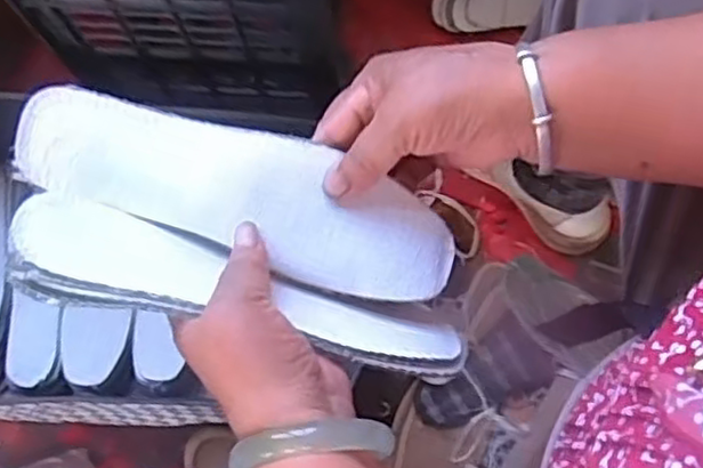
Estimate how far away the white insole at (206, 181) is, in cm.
39.2
